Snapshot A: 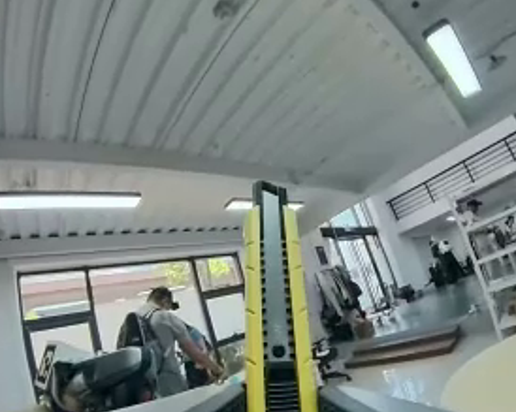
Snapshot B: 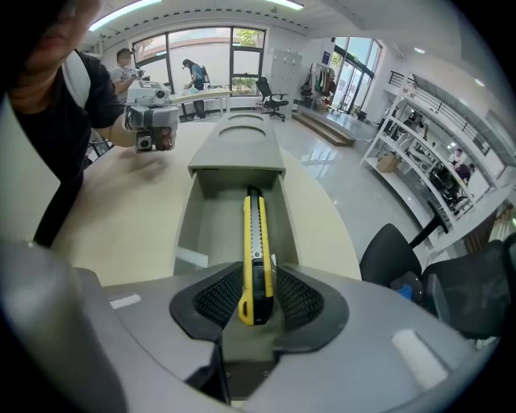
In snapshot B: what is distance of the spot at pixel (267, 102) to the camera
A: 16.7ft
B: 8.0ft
B
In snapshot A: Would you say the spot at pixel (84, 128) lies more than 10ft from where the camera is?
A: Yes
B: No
B
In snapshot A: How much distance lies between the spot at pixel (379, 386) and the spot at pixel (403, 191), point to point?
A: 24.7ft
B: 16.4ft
B
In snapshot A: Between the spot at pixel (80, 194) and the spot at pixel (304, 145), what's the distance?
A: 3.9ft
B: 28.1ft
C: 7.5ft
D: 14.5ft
C
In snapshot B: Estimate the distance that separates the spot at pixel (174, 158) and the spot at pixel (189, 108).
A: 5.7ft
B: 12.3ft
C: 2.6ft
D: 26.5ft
B
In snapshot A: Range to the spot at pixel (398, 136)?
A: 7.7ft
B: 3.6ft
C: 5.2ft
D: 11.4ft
D
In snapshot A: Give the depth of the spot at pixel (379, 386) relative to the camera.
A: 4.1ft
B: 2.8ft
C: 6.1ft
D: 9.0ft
D
